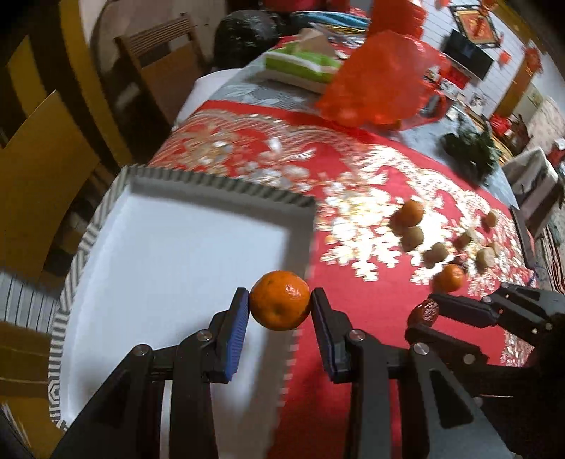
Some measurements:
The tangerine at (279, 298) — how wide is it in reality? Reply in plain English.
The tangerine at (279, 298) has a width of 32 millimeters.
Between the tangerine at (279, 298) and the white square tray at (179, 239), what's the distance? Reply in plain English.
The segment joining the tangerine at (279, 298) and the white square tray at (179, 239) has a length of 139 millimeters.
